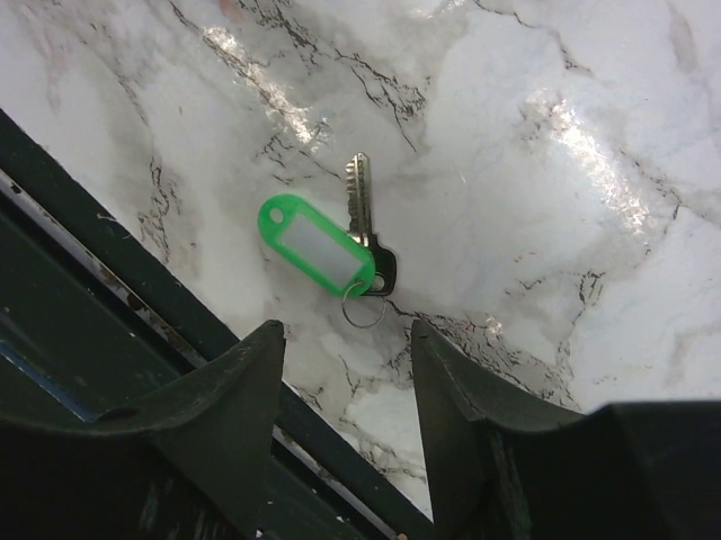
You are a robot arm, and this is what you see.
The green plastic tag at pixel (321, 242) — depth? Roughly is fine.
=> Approx. 6 inches.
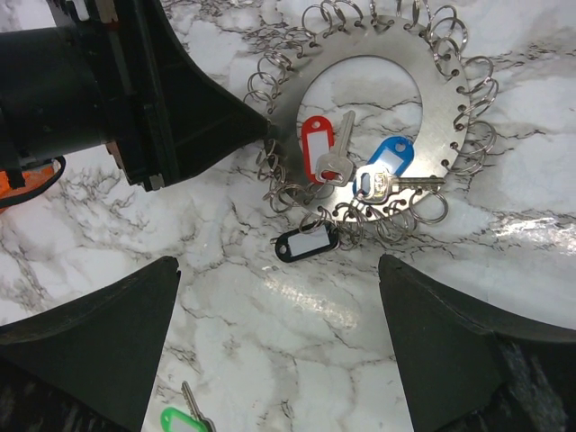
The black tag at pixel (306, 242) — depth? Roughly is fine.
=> Approx. 10 inches.
